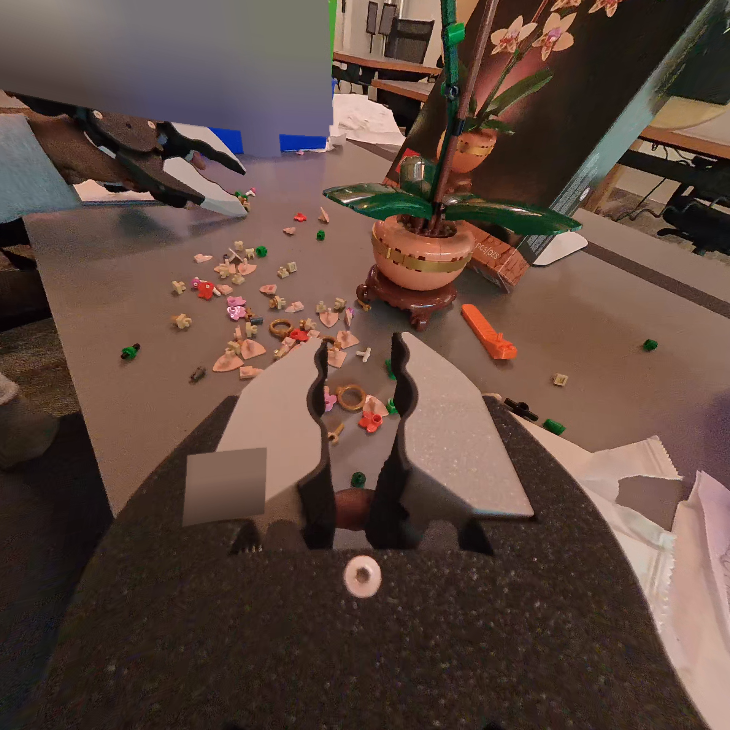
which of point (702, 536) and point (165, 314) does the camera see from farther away point (165, 314)
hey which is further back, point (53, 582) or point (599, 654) point (53, 582)
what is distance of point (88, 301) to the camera 9.3 in
